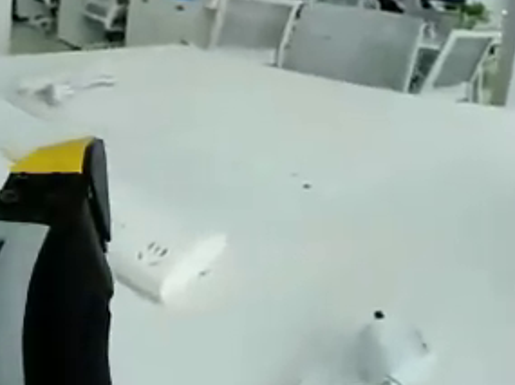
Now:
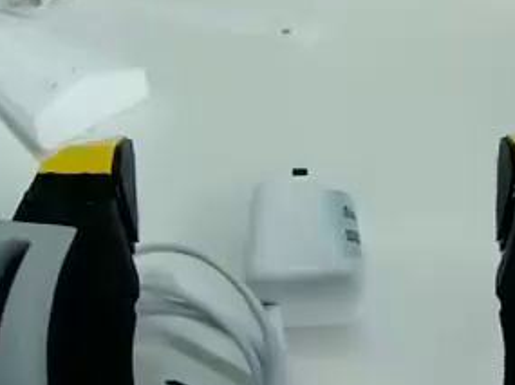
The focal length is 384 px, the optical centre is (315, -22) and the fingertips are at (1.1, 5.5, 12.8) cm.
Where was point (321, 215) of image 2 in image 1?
[407, 343]
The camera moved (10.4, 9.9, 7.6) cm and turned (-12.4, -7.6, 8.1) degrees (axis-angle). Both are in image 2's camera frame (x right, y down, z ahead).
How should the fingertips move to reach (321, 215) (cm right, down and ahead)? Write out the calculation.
In image 1: (407, 343)
Lens distortion: too large to triangulate
Depth by eye: about 10.4 cm
Right of the camera: about 0.2 cm
Down from the camera: about 7.4 cm
Offset = (right, down, depth) - fingertips = (0.2, 7.4, 10.4) - (1.1, 5.5, 12.8) = (-0.9, 1.9, -2.4) cm
If I closed now, would that point be between the fingertips? no
